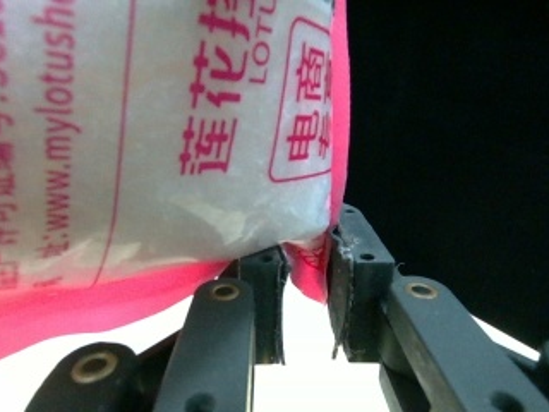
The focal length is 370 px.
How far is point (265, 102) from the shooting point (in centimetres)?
6.5

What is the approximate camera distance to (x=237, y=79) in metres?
0.060

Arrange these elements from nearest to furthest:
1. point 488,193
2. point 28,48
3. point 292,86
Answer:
point 28,48, point 292,86, point 488,193

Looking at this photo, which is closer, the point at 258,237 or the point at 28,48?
the point at 28,48

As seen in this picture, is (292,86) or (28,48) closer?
(28,48)

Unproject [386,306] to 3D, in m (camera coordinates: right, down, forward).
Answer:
(0.022, 0.020, 0.074)

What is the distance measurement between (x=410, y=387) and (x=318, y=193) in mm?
42

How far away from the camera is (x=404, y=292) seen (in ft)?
0.234

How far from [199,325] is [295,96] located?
0.043 meters

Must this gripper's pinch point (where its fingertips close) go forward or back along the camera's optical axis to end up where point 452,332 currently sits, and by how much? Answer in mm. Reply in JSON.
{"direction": "back", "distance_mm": 53}

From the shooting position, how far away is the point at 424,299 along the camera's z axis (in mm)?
69

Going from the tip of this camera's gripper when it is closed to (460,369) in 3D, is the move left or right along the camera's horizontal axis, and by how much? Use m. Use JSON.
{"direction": "right", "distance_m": 0.018}

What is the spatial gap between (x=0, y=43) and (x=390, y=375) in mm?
82

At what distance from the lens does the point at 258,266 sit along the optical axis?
0.077m

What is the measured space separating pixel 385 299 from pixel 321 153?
33 mm

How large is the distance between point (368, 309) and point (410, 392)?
17 mm

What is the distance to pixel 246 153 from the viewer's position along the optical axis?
0.068m

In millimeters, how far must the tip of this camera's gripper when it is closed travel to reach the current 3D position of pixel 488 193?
234

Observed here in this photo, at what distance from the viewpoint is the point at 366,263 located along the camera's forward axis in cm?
7.5

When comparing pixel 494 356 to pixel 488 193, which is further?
pixel 488 193

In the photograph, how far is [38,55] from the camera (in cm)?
4.6

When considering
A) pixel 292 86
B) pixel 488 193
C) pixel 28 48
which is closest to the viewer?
pixel 28 48

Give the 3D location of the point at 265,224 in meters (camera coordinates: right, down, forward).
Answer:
(-0.002, 0.004, 0.079)

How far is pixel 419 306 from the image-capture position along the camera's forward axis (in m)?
0.067

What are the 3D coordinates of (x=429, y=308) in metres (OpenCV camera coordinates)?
(0.028, 0.018, 0.067)

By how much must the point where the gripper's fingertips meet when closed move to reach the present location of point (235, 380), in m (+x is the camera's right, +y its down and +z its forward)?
(-0.013, 0.016, -0.063)

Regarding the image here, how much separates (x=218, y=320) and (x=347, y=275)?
2.9 cm
